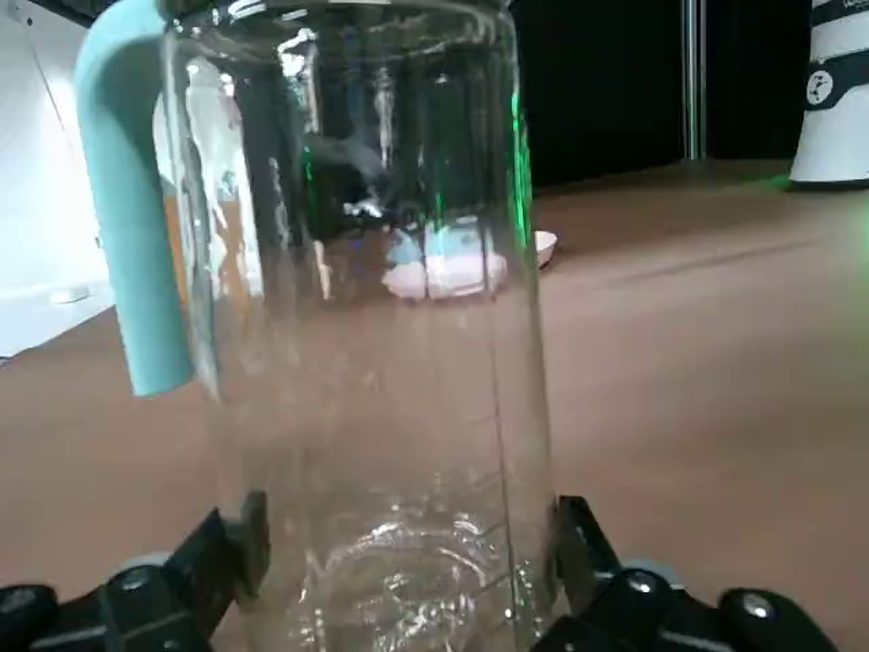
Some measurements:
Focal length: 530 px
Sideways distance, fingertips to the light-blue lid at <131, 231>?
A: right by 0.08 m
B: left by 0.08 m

B

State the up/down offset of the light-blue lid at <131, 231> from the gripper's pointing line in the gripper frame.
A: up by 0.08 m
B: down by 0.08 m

A

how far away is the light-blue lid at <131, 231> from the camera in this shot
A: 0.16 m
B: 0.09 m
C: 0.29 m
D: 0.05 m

A

